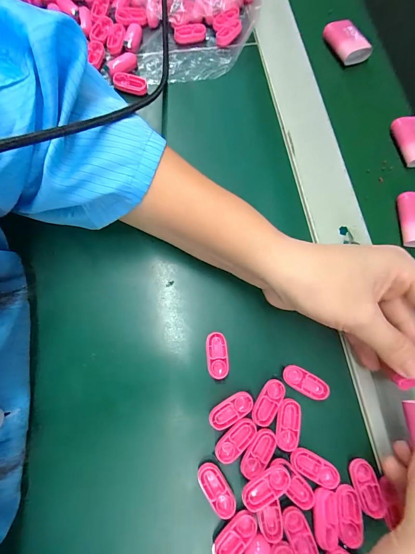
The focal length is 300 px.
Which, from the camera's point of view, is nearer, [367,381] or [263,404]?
[263,404]

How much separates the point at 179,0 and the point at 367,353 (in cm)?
37.6

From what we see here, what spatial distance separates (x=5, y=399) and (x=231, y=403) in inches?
6.11

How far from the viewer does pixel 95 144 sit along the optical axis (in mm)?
194

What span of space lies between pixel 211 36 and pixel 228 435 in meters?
0.38

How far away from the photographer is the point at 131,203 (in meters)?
0.20

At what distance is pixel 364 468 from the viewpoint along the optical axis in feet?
0.68

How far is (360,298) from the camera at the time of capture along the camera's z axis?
0.548ft

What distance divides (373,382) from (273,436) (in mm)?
94

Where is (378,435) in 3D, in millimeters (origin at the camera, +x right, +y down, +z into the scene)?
(133, 123, 230)

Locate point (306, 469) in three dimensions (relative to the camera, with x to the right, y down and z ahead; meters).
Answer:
(0.069, 0.133, 0.205)

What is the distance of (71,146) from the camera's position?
7.49 inches

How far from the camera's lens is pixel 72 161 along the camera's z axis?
7.39 inches

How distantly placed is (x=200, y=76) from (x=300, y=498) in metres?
0.38

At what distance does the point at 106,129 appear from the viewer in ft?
0.64

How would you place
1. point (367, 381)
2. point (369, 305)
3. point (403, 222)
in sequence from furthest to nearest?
1. point (403, 222)
2. point (367, 381)
3. point (369, 305)

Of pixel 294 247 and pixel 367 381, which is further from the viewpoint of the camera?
pixel 367 381

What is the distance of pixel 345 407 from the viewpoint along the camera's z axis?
306mm

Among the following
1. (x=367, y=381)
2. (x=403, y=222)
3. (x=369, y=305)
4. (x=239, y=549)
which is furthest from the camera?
(x=403, y=222)

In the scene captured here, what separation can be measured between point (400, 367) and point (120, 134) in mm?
233

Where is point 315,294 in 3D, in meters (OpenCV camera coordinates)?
(0.062, 0.010, 0.171)

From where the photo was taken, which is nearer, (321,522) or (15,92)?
(15,92)

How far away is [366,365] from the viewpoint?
0.22m
